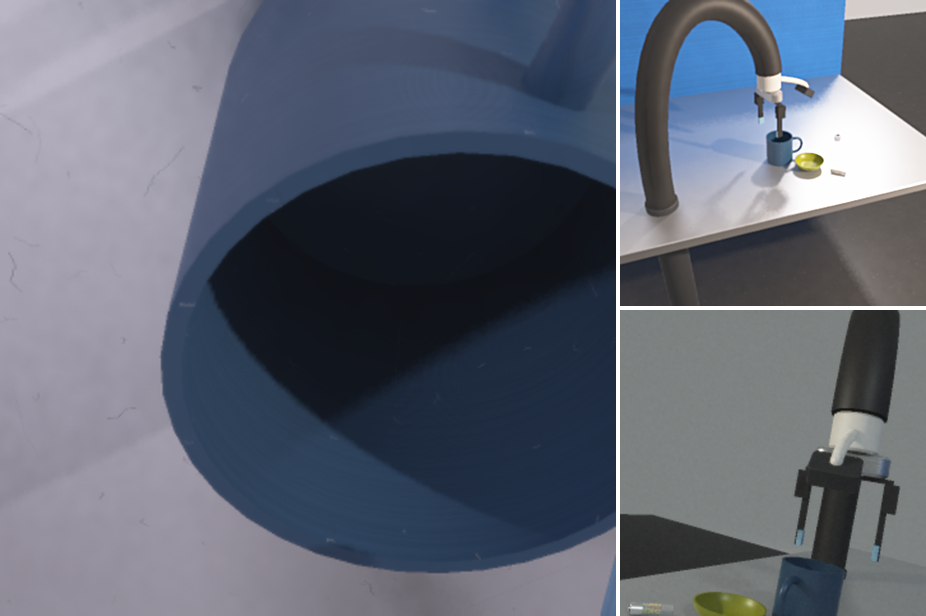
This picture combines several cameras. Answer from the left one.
> Is it more than 12 centimetres from the camera to the point at 484,533?
Yes.
> The point at 345,447 and the point at 389,207: which is further from the camera?
The point at 389,207.
> What is the true 3D distance from the point at 389,207 to the mug @ 443,286? Measure in cm.
Around 2.5 centimetres.
> Need to know the nearer one: the point at 185,211 or the point at 557,409.
The point at 557,409.
